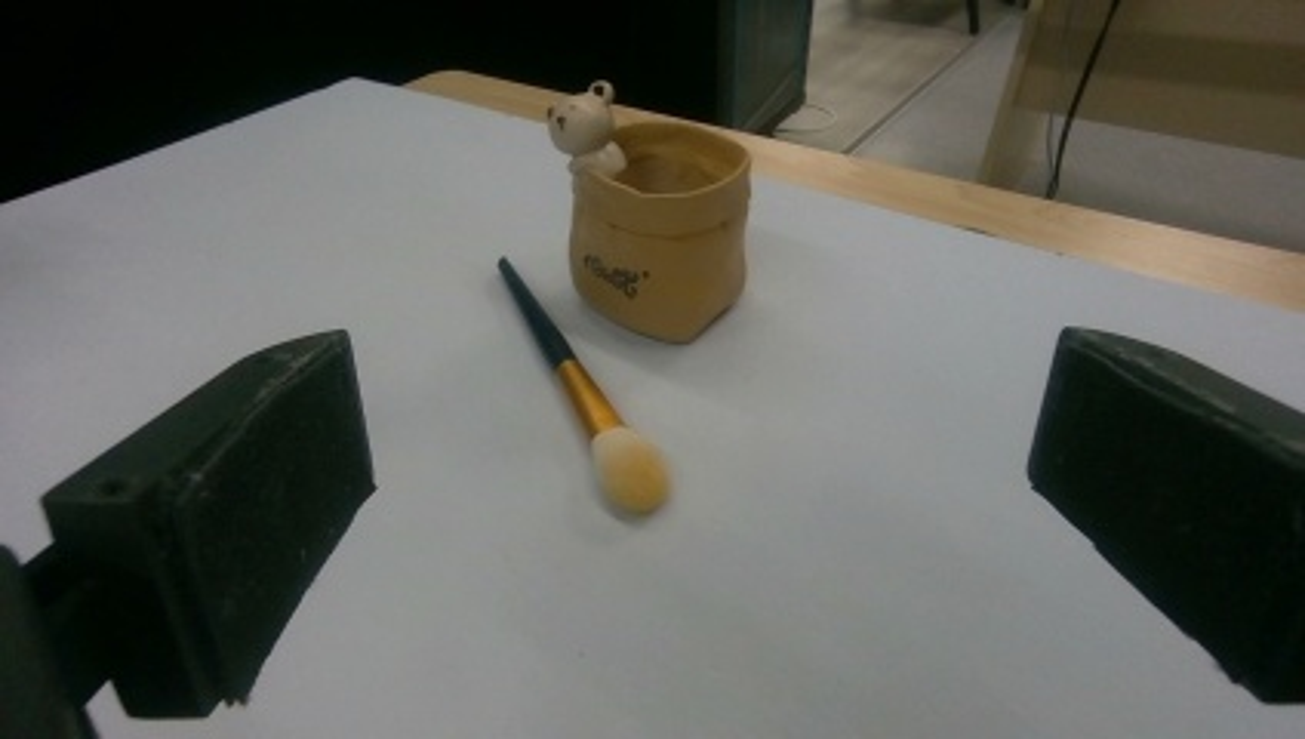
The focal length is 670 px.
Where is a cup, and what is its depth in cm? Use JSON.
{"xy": [663, 254], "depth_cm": 27.9}
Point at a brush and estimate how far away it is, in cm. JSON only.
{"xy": [580, 389], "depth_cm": 27.6}
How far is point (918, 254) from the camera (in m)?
0.359
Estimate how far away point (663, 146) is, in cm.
31.8
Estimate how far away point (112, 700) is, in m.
0.201
